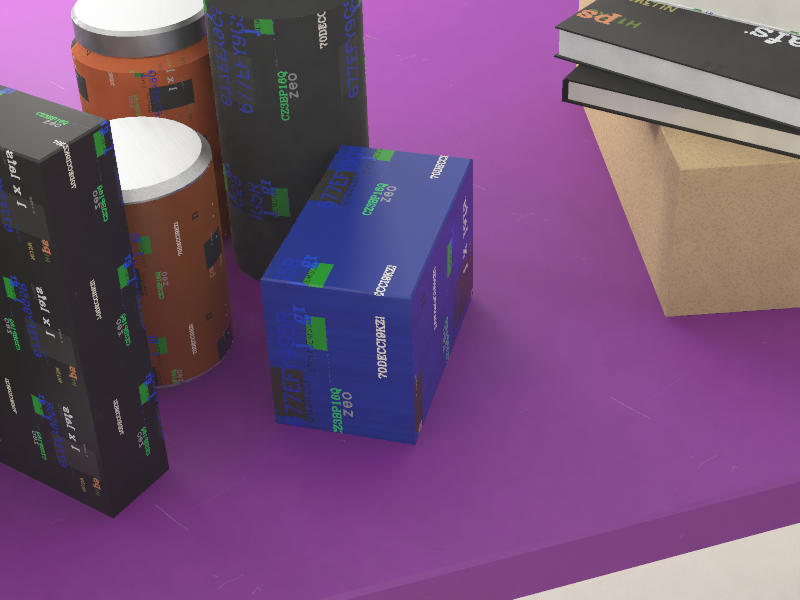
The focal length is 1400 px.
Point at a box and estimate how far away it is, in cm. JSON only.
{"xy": [370, 293], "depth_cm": 58.0}
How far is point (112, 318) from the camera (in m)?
0.55
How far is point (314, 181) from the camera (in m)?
0.69
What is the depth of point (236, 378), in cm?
66.6
